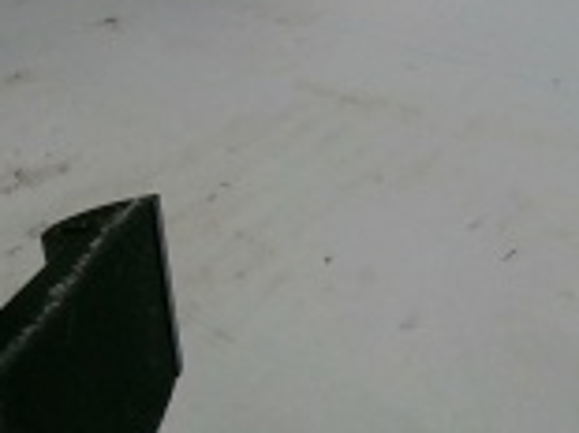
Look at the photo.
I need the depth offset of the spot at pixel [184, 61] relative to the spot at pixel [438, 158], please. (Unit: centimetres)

8.0 centimeters

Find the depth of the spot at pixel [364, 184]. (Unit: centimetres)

22.5 centimeters

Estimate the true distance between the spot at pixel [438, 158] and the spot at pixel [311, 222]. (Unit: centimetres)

4.3 centimeters

